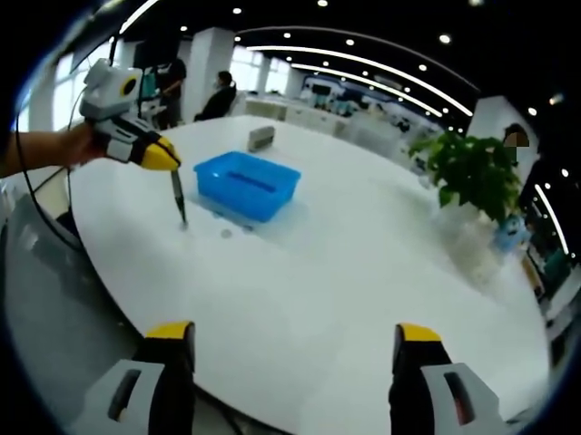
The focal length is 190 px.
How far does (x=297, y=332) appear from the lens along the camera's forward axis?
0.180 metres

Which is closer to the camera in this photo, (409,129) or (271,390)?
(271,390)

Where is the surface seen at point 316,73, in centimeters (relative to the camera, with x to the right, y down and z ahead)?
(63.2, -423.5, 390.0)

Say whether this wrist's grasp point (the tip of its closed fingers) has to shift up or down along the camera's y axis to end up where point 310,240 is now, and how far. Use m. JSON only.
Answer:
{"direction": "up", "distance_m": 0.045}

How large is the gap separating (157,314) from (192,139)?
2.060 ft

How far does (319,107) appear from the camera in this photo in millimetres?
4322

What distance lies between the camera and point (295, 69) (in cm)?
386.4

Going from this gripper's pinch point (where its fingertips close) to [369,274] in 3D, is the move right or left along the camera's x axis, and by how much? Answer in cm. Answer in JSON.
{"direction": "right", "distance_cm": 11.0}

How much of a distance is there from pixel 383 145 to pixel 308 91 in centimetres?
417.7

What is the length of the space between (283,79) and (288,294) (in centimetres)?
562.7

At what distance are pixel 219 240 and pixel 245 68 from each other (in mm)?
5246

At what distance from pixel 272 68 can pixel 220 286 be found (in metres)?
5.697

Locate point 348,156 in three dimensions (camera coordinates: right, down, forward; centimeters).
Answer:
(22.9, -30.6, 73.3)

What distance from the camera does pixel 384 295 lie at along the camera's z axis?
0.778ft

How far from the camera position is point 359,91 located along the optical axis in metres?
3.912

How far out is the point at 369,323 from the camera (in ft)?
0.657

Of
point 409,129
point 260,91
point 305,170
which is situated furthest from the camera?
point 260,91

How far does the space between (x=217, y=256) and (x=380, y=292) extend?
8.95 inches

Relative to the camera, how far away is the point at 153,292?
168mm

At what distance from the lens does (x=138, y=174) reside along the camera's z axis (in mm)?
342

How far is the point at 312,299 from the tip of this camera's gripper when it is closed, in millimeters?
94

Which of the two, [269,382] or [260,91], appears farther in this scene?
[260,91]

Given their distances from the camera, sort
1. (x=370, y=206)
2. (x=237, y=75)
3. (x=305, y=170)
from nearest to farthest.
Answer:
(x=370, y=206) → (x=305, y=170) → (x=237, y=75)

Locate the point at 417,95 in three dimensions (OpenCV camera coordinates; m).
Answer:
(3.233, -3.507, 3.277)

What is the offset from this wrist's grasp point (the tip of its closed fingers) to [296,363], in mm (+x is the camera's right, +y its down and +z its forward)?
(-1, 68, 27)

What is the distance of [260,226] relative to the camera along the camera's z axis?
29.5cm

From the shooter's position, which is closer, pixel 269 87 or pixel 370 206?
pixel 370 206
